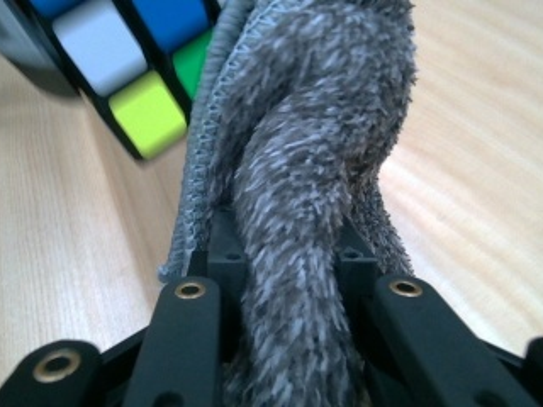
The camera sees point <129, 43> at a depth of 0.08 m.
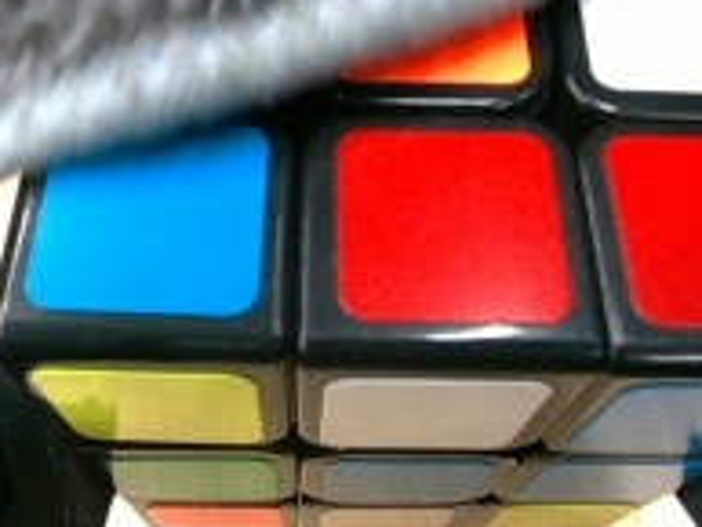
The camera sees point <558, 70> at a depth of 0.07 m.
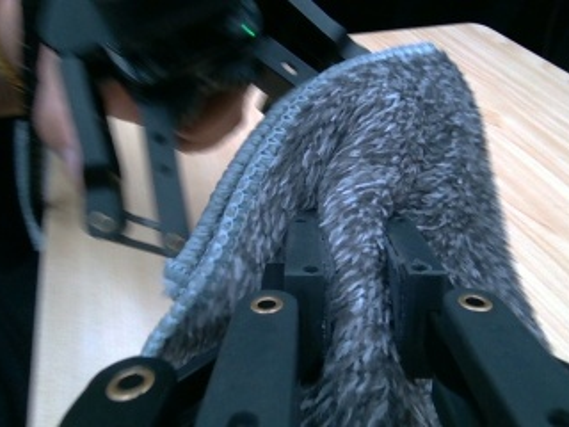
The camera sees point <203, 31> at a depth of 0.12 m.
